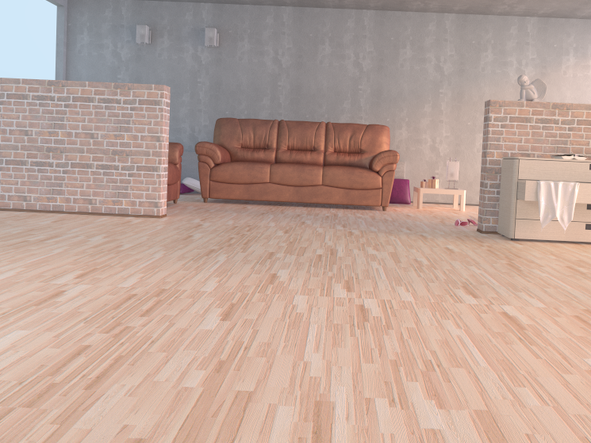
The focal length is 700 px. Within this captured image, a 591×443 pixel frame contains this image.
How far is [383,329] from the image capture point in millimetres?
2276

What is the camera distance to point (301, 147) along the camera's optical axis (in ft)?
26.7

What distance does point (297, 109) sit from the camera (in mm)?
9142

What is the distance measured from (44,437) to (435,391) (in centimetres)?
87

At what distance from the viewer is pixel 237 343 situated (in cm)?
205

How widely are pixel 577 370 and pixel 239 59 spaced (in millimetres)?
7804

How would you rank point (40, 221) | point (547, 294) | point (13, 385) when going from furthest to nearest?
1. point (40, 221)
2. point (547, 294)
3. point (13, 385)

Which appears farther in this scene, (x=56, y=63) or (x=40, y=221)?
(x=56, y=63)

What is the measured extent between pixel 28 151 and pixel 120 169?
75 centimetres

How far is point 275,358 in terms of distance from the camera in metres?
1.91

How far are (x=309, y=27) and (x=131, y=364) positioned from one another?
7.80 m

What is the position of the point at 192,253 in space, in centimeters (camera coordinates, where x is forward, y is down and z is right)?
(378, 17, -55)

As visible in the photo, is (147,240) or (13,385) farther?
(147,240)

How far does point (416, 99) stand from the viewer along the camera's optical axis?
29.6ft

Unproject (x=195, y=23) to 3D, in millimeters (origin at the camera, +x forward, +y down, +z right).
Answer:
(9124, -2579, -1297)

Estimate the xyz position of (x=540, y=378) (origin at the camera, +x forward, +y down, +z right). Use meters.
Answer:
(1.81, 0.41, 0.64)

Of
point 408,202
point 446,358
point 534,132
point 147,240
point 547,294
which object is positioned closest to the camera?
point 446,358

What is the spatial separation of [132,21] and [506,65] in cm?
488

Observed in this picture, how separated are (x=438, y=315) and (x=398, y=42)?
7040mm

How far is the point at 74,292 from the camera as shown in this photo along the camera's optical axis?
267 centimetres

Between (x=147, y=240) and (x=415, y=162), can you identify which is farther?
(x=415, y=162)

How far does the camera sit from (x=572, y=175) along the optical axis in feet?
16.4

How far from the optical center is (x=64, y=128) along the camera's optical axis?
5.65 meters
